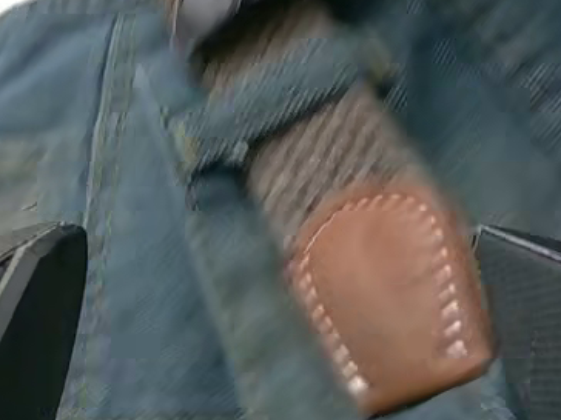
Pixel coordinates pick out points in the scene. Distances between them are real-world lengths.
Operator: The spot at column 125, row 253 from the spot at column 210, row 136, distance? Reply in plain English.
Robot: The direct distance between the spot at column 125, row 253 and the spot at column 210, row 136 works out to 3.8 cm.
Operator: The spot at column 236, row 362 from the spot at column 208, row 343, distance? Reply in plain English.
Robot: The direct distance between the spot at column 236, row 362 and the spot at column 208, row 343 works out to 1.2 cm.
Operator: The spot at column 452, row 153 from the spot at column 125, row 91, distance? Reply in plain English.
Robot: The direct distance between the spot at column 452, row 153 and the spot at column 125, row 91 works out to 9.5 cm.
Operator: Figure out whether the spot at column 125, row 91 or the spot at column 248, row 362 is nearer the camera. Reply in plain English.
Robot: Checking the spot at column 248, row 362 against the spot at column 125, row 91, the one with less depth is the spot at column 248, row 362.
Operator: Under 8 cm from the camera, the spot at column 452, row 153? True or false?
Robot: False
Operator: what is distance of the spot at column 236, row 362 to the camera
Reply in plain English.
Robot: Along the camera's viewing axis, the spot at column 236, row 362 is 12.1 cm out.
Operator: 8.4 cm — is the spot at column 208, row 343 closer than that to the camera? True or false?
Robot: False
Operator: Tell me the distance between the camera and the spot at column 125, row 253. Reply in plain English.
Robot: The z-distance from the camera to the spot at column 125, row 253 is 14.8 cm.
